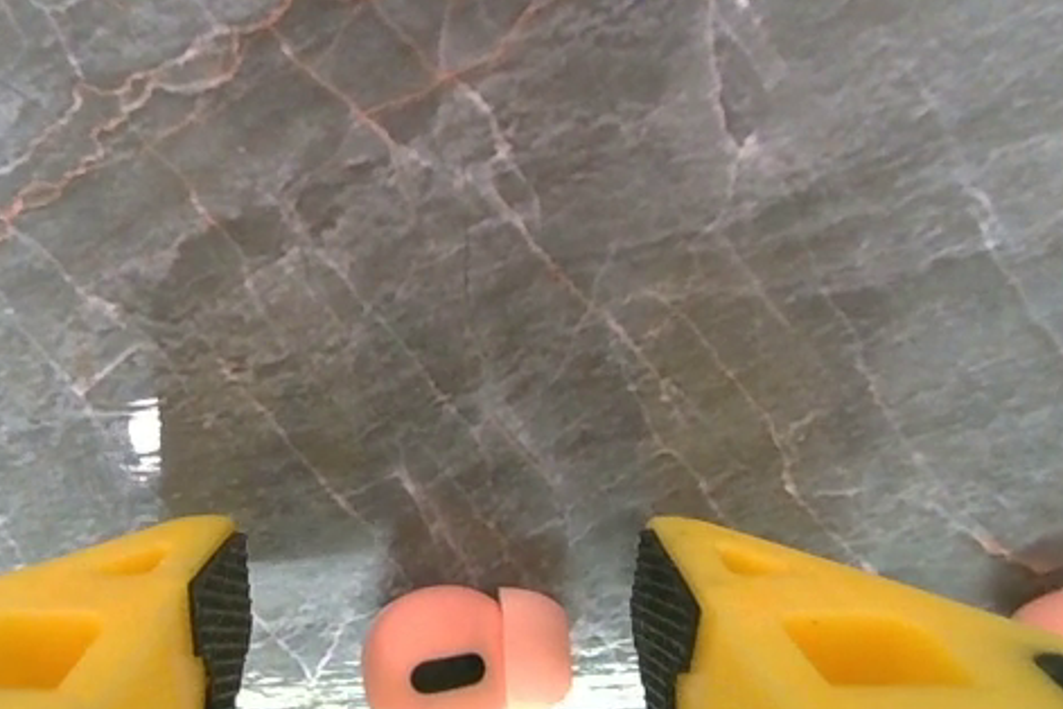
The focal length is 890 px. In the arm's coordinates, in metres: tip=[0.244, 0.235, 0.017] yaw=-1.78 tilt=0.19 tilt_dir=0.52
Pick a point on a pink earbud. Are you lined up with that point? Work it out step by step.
Pink earbud: pixel (461, 660)
Spot straight below the gripper: (441, 557)
Offset right in the picture ~ 0.003 m
Offset up in the picture ~ -0.005 m
Picture right, in the arm's axes = (cos(yaw), sin(yaw)) = (cos(-1.78), sin(-1.78)) = (-0.208, -0.978)
Picture up, in the arm's axes = (-sin(yaw), cos(yaw)) = (0.978, -0.208)
Move = offset right * picture right + offset up * picture up = 0.003 * (-0.208, -0.978) + (-0.005) * (0.978, -0.208) = (-0.006, -0.002) m
New position = tip + move = (0.244, 0.235) + (-0.006, -0.002) = (0.238, 0.233) m
Distance to move = sqrt((-0.006)**2 + (-0.002)**2) = 0.006 m
Lined up (within 0.02 m)? 0.006 < 0.02, so yes
